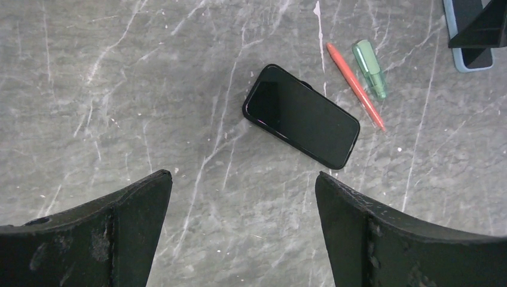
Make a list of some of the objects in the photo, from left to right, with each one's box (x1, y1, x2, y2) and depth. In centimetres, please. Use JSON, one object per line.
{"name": "black smartphone", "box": [243, 64, 360, 170], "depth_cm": 31.1}
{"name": "red pencil", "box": [326, 43, 386, 132], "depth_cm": 34.2}
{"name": "green highlighter", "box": [353, 39, 387, 100], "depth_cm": 35.0}

